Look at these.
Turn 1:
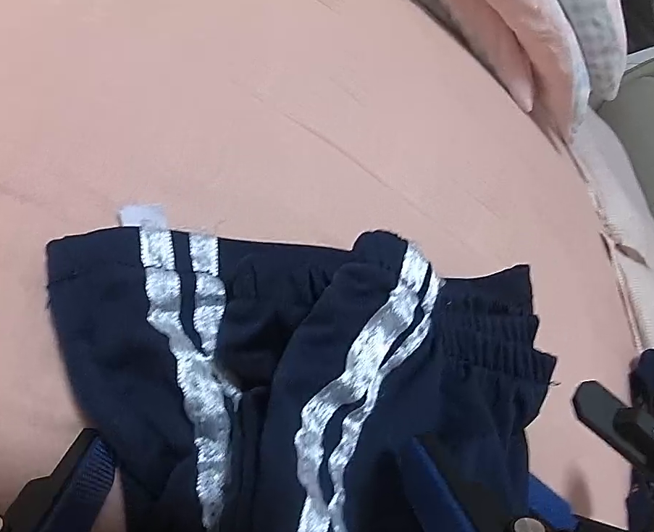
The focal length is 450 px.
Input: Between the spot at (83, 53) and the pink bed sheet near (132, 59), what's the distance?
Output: 2.2cm.
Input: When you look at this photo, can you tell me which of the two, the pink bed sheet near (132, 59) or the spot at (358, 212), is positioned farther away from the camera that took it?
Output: The spot at (358, 212).
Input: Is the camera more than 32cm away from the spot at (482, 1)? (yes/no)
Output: Yes.
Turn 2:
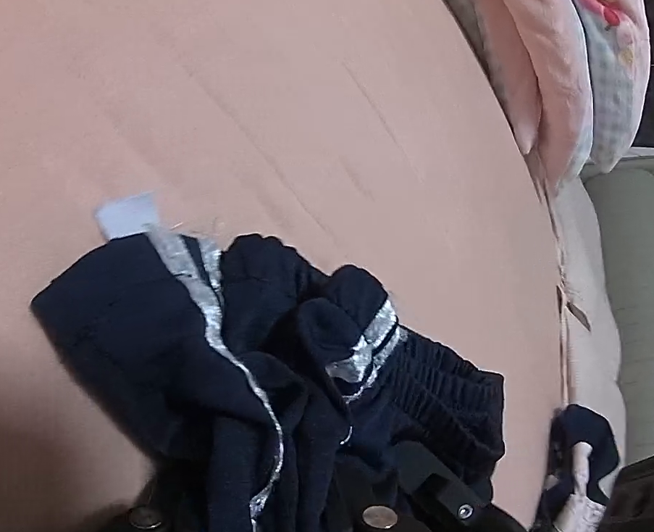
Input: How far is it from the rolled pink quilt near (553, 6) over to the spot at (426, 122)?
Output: 40.0cm.
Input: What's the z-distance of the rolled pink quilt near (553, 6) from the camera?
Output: 47.2cm.
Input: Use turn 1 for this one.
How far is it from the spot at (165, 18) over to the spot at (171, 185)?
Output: 11.0cm.
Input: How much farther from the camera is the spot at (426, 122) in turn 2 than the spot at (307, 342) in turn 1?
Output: 18.4cm.
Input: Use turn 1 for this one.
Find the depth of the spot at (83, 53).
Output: 14.7cm.
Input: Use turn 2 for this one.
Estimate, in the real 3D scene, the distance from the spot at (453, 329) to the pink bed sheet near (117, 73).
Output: 20.6cm.
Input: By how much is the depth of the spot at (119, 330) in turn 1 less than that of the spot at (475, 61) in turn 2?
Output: 45.0cm.
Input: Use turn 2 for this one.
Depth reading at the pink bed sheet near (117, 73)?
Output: 10.1cm.
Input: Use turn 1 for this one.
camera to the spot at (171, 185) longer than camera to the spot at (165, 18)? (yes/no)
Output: No.
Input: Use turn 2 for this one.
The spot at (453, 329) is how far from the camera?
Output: 24.1cm.
